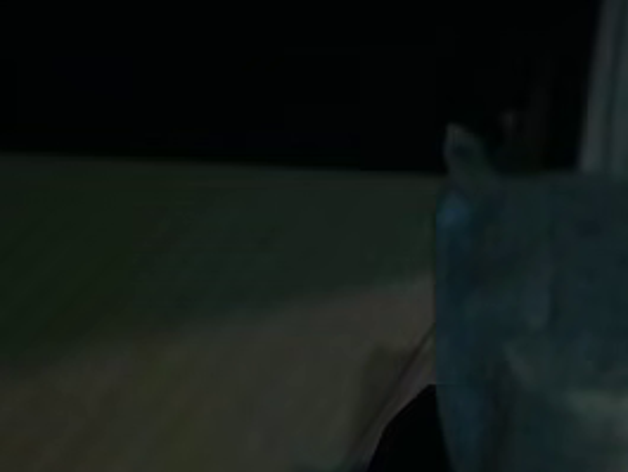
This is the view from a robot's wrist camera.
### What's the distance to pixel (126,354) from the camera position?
roughly 81.4 centimeters

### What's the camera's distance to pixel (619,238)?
roughly 5.9 centimeters

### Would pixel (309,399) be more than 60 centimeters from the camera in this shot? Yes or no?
yes

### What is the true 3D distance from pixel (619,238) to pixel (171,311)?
roughly 78.9 centimeters

